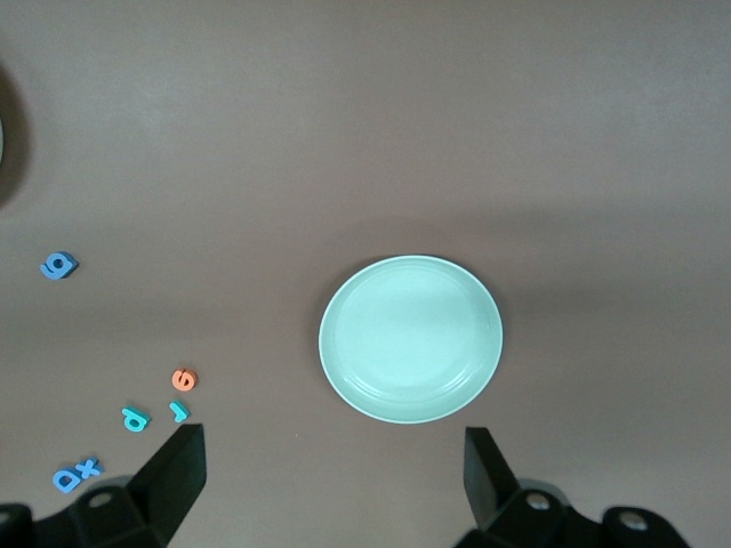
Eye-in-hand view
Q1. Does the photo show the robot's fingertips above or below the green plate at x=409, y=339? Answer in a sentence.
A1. In the photo, the robot's fingertips are below the green plate at x=409, y=339.

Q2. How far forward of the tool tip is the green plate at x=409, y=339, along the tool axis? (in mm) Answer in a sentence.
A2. The axial distance from the jaws to the green plate at x=409, y=339 is 331 mm.

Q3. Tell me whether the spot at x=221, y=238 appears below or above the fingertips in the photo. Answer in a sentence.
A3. In the photo, the spot at x=221, y=238 is above the fingertips.

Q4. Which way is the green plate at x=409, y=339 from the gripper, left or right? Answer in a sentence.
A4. For alignment with the green plate at x=409, y=339, the direction of travel is right.

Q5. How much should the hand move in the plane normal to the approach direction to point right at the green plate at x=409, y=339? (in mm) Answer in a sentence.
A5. The sideways and vertical offset from the gripper's axis to the green plate at x=409, y=339 is 60 mm to the right and 51 mm down.

